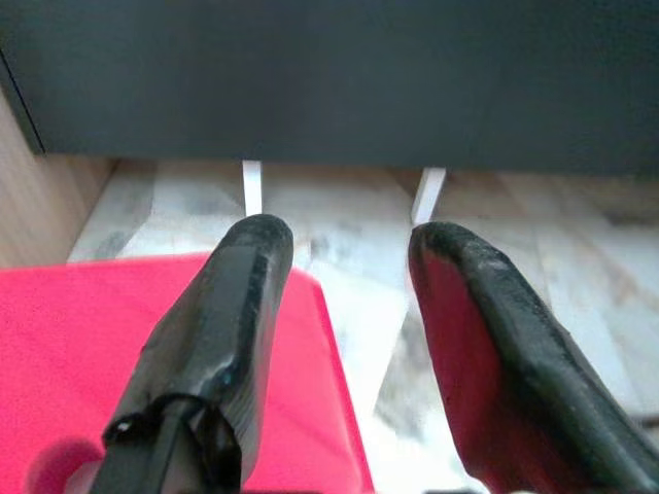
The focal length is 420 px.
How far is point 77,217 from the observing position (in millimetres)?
843

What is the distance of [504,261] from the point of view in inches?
2.82

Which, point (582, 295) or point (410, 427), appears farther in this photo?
point (582, 295)

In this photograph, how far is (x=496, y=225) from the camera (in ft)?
3.394

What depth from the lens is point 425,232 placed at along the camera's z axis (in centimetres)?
9.3

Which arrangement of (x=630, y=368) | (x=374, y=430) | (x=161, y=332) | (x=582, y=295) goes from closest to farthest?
(x=161, y=332)
(x=374, y=430)
(x=630, y=368)
(x=582, y=295)

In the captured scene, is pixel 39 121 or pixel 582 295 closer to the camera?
pixel 39 121

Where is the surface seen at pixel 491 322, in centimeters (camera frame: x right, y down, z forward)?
(2.4, 1.2, 6.1)

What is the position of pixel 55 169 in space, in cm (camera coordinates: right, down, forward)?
(-49.8, -13.3, 75.8)

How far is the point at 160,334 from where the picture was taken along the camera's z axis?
6.2cm

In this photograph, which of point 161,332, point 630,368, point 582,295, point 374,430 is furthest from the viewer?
point 582,295

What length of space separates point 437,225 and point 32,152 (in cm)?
80.1

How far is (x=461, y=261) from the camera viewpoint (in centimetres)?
7.3

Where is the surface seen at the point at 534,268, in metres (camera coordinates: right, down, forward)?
(0.462, 0.058, 0.938)

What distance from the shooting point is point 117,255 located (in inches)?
33.22

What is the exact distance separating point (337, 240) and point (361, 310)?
192mm

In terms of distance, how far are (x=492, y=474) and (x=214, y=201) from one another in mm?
984

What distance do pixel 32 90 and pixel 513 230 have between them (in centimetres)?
101.0

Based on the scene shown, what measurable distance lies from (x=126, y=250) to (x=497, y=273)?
90.3 centimetres

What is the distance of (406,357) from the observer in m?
0.747

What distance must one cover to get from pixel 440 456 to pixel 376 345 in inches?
8.10

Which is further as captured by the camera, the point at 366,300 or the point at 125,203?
the point at 125,203

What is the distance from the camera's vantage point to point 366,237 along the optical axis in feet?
3.130
